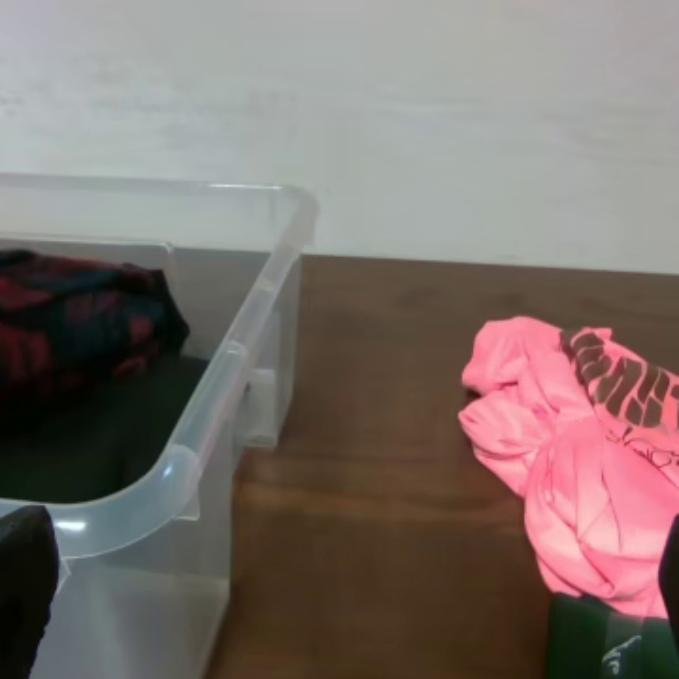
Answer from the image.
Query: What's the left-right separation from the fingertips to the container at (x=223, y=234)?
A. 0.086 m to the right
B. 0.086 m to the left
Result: B.
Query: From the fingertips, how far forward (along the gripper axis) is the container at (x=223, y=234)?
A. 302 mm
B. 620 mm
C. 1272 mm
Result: A.
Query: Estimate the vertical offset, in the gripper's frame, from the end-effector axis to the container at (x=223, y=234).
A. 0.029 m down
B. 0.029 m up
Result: A.
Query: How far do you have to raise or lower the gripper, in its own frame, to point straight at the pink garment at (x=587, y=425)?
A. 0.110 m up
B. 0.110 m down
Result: B.
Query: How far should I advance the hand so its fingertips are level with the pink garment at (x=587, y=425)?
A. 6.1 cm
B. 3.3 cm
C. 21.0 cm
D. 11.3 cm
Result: C.
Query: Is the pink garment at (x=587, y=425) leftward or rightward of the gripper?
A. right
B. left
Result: A.
